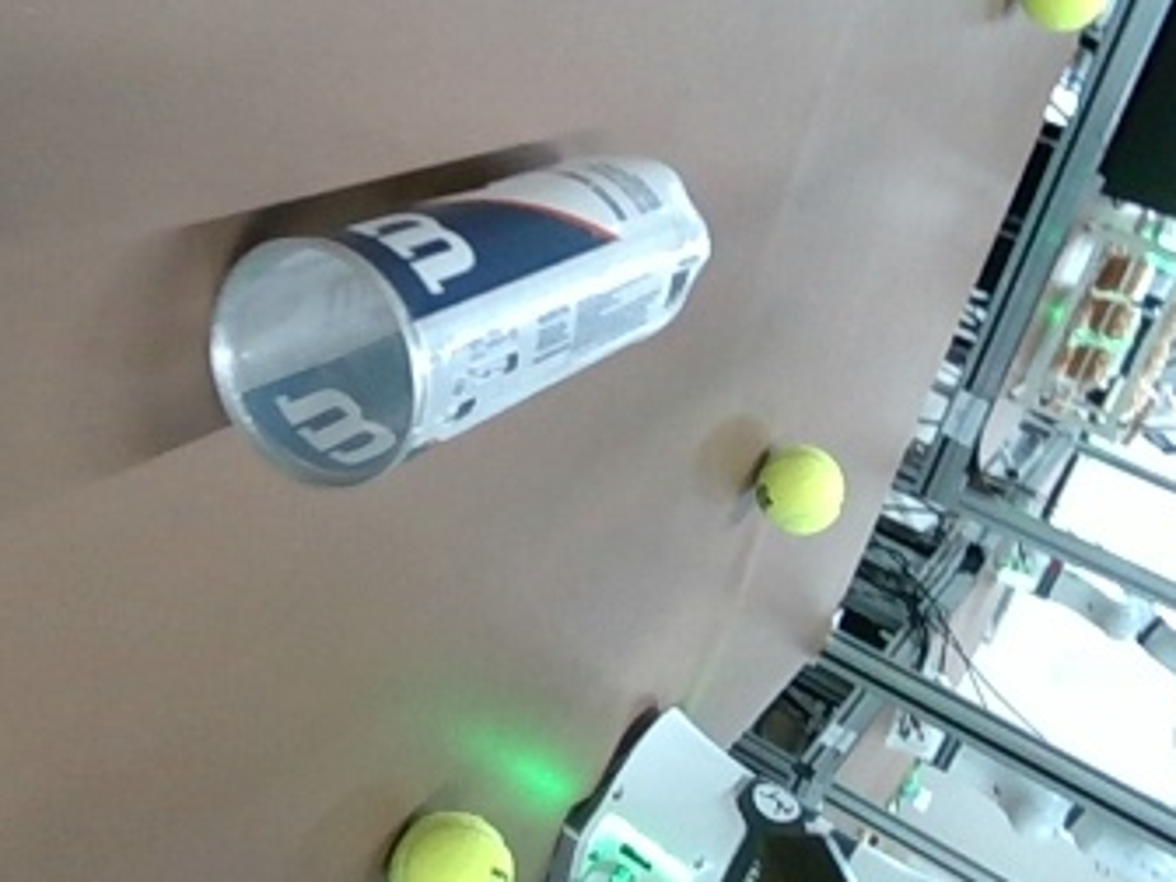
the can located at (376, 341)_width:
7 cm
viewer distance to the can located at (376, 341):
40 cm
